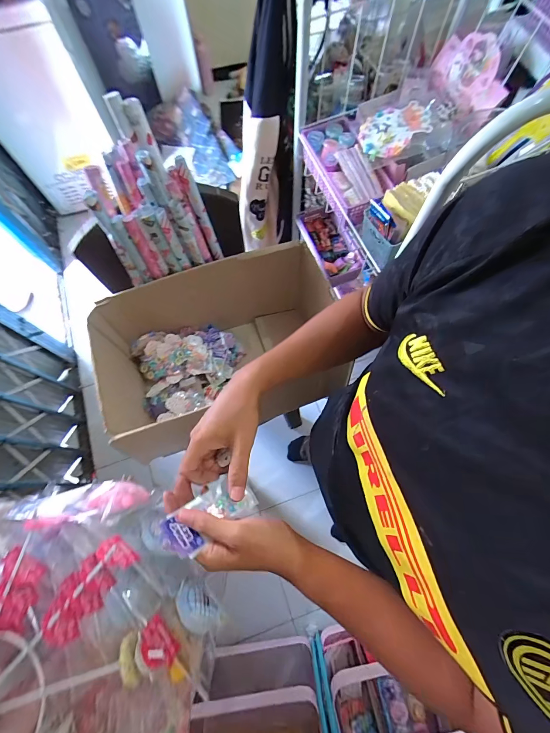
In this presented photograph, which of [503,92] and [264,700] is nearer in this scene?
[503,92]

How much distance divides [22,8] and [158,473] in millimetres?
1674

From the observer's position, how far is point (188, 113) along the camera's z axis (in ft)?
5.534

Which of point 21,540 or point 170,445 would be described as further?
point 170,445

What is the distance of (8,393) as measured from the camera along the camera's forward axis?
1056 millimetres

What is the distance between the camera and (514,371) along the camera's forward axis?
0.190m

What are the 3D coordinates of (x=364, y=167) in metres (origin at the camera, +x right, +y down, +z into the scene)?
(0.193, -0.427, 0.682)

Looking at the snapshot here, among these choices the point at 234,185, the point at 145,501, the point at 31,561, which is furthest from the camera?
the point at 234,185

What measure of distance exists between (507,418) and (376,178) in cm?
65.8

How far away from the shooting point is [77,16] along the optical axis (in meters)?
1.465

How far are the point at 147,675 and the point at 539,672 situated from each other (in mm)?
357

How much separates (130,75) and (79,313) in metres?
1.323

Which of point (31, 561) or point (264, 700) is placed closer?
point (31, 561)

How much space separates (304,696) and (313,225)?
50.85 inches

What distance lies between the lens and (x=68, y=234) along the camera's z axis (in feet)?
5.641

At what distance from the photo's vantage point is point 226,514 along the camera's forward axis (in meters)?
0.369

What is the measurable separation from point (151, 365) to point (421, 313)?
32.11 inches

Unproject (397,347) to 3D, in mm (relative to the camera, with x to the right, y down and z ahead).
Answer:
(107, -17, 279)

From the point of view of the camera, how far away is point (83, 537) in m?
0.414

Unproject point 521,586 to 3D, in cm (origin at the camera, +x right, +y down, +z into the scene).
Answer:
(15.0, 13.4, 19.4)

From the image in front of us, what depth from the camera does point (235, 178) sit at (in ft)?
5.905

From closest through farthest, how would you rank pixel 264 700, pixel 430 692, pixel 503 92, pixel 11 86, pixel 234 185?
pixel 430 692
pixel 503 92
pixel 264 700
pixel 11 86
pixel 234 185

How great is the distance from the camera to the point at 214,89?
77.16 inches
